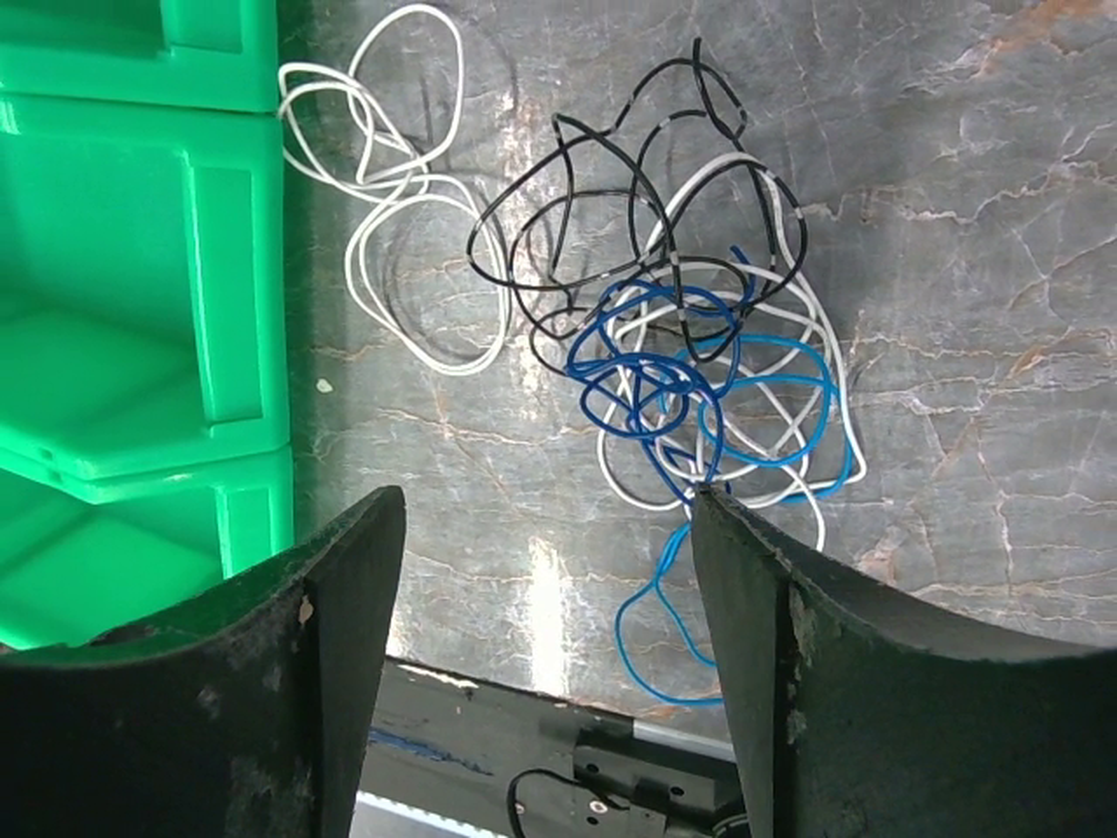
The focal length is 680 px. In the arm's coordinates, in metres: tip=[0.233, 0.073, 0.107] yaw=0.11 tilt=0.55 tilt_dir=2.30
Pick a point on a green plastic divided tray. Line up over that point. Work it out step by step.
Green plastic divided tray: at (110, 554)
Where the gripper would land: (633, 368)
Gap right in the image ≈ -0.265 m
Gap up in the image ≈ -0.130 m
Image right, in the arm's axes = (cos(yaw), sin(yaw)) = (cos(0.11), sin(0.11)) = (0.994, 0.110)
Image up, in the arm's axes = (-sin(yaw), cos(yaw)) = (-0.110, 0.994)
Move = gap right × image right + gap up × image up = -0.265 × (0.994, 0.110) + (-0.130) × (-0.110, 0.994) = (-0.249, -0.158) m
Goal = tip + move = (0.233, 0.073) + (-0.249, -0.158) = (-0.016, -0.085) m
Length of the move = √((-0.249)² + (-0.158)²) = 0.295 m
Lined up to begin with (within 0.02 m)? 0.295 ≥ 0.02, so no
